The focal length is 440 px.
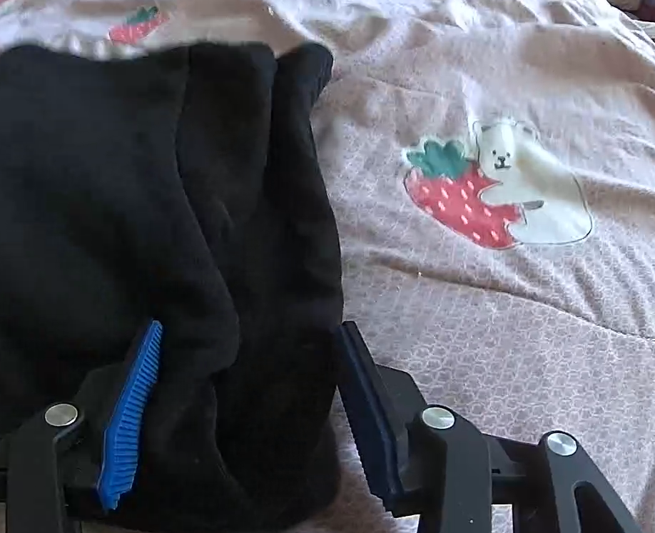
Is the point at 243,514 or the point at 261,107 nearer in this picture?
the point at 243,514

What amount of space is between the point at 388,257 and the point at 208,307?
7.5cm

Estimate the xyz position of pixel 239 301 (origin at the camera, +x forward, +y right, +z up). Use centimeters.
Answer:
(13.2, -2.7, -1.1)

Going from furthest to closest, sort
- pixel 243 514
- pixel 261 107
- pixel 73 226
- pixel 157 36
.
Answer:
pixel 157 36
pixel 261 107
pixel 73 226
pixel 243 514

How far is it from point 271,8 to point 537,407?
29.4 cm

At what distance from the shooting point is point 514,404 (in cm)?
12.8

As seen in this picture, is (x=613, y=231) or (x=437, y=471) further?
(x=613, y=231)

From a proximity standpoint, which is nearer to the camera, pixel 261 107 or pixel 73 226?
pixel 73 226

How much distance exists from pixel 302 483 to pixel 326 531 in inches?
0.64

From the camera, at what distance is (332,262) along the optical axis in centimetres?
14.2

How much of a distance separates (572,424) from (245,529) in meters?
0.11

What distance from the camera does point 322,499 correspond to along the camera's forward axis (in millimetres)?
108

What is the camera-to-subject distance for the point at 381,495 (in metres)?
0.07

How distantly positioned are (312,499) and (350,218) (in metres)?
0.11

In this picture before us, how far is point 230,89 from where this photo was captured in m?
0.17

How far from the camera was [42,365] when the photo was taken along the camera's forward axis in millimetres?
107

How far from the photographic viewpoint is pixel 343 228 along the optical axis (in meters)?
0.18

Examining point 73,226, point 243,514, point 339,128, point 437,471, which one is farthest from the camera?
point 339,128

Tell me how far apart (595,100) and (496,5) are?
14.0cm

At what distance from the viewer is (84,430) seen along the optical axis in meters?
0.07

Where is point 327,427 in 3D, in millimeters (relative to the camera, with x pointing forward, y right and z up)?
(117, 1, -45)

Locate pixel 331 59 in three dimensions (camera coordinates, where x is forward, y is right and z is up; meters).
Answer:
(0.211, 0.005, 0.107)

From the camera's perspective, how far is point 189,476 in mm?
99
